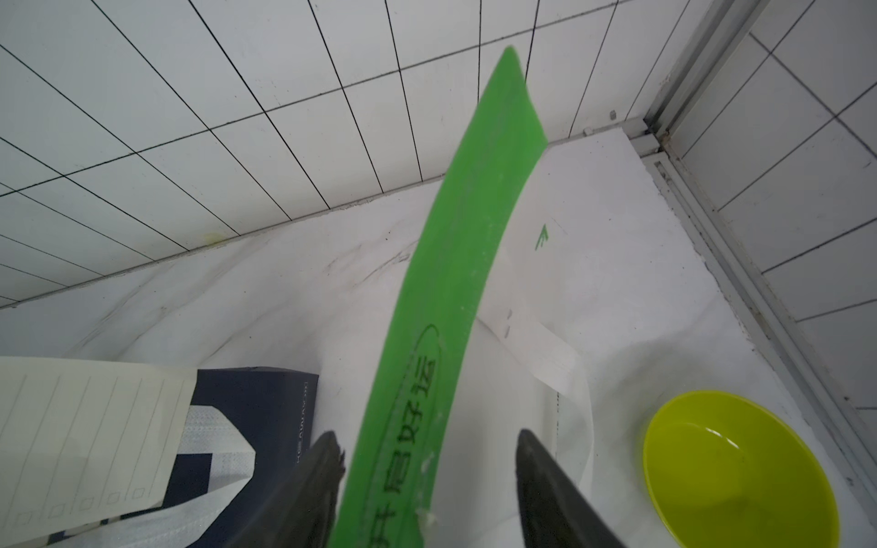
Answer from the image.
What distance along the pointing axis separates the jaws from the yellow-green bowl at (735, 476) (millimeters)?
90 millimeters

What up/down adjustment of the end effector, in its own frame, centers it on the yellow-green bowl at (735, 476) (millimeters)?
155 millimeters down

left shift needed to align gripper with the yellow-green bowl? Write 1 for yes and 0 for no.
0

